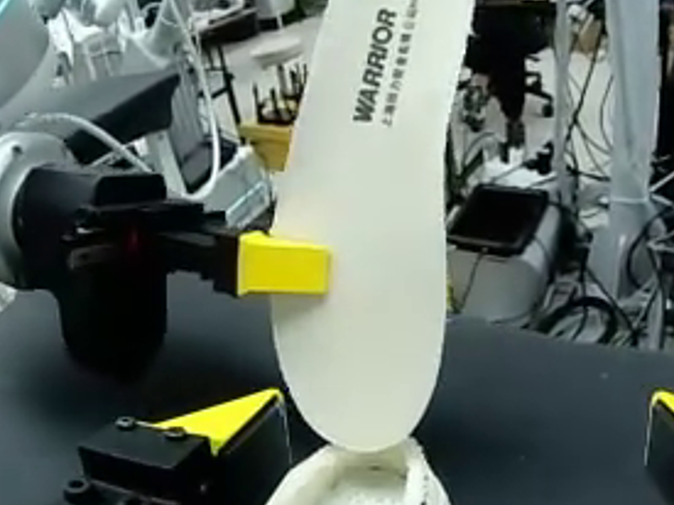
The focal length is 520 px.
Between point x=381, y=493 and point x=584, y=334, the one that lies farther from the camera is point x=584, y=334.
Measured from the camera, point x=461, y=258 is 113.9 centimeters away.
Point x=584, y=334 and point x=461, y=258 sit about 34.2 centimeters from each other.
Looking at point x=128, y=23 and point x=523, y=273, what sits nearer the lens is point x=523, y=273.
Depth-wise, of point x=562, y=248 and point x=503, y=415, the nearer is point x=503, y=415.
